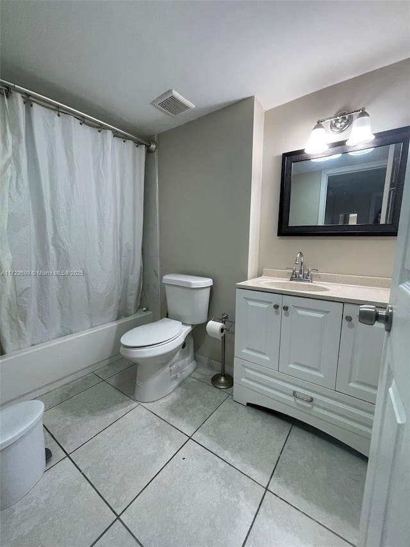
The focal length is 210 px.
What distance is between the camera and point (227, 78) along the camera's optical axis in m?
1.30

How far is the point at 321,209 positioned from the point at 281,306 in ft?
2.47

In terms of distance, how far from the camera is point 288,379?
4.06 feet

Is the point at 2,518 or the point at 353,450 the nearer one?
the point at 2,518

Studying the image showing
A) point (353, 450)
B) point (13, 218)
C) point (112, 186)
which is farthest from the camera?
point (112, 186)

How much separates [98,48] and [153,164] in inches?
38.2

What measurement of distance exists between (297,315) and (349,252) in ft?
1.94

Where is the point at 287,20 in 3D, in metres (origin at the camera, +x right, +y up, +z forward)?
(0.38, 1.16, 0.96)

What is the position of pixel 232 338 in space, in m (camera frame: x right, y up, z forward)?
(0.23, -0.54, 1.73)

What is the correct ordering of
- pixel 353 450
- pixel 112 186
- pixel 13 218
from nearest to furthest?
pixel 353 450 → pixel 13 218 → pixel 112 186

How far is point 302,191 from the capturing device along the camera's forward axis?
1.50 metres

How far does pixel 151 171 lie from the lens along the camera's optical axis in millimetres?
2105

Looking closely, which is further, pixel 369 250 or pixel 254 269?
pixel 254 269

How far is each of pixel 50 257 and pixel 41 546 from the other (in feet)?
4.81

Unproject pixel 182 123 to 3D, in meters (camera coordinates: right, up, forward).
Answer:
(-0.19, 1.29, 1.80)

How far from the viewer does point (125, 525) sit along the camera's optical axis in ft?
2.69

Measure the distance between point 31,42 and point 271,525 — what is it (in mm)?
2488

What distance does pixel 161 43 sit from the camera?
3.56ft

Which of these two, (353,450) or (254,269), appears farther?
(254,269)

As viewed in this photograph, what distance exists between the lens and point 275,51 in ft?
3.64

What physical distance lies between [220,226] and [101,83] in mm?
1213

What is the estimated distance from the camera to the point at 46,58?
1.17 meters

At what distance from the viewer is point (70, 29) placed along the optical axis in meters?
1.02
